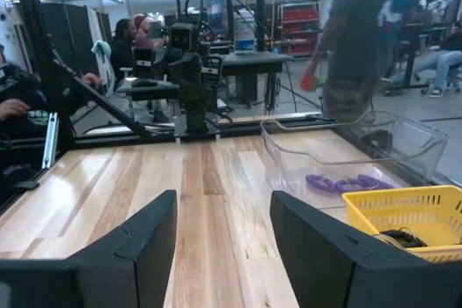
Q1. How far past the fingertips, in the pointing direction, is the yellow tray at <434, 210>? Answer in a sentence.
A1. The approach depth from the fingertips to the yellow tray at <434, 210> is about 23.5 cm.

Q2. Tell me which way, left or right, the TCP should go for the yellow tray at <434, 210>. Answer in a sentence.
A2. With respect to the fingers, the yellow tray at <434, 210> is located on the right.

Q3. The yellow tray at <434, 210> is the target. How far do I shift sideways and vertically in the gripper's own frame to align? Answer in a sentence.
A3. The alignment correction needed for the yellow tray at <434, 210> in the tool frame is 30.9 cm right and 15.4 cm down.

